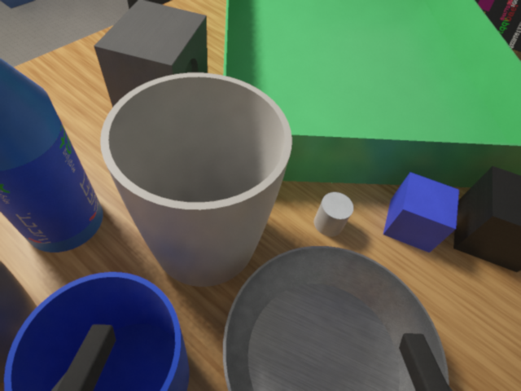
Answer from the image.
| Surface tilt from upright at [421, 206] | 90 deg |
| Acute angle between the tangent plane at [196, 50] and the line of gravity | 0 deg |
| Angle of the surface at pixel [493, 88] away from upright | 0 deg |
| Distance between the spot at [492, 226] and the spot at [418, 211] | 0.055 m |
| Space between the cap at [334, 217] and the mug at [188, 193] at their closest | 0.048 m |
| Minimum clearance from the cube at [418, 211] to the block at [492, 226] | 0.019 m |
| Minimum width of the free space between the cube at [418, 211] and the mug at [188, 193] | 0.104 m |
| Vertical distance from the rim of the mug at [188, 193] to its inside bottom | 0.115 m |
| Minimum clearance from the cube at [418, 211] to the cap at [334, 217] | 0.034 m |
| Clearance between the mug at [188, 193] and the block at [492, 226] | 0.162 m |
